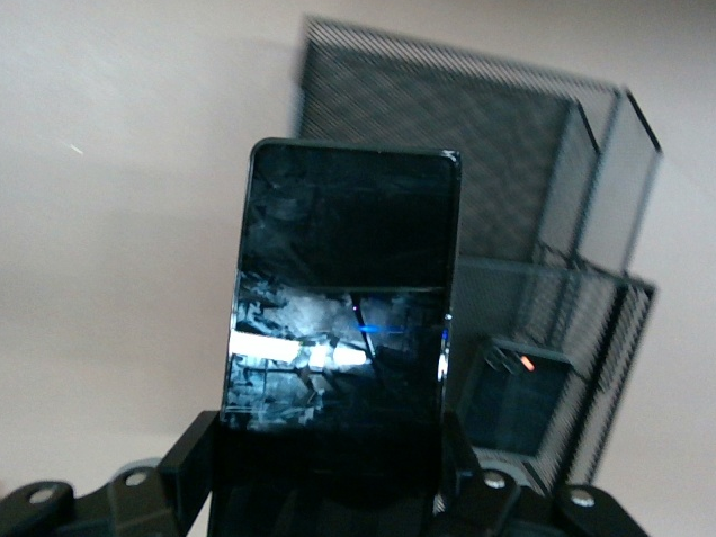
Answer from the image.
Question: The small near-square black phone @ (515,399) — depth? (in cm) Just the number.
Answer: 30.2

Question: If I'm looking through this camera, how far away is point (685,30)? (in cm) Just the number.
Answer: 39.5

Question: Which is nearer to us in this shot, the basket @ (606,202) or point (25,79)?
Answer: point (25,79)

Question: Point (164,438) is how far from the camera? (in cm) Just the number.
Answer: 42.3

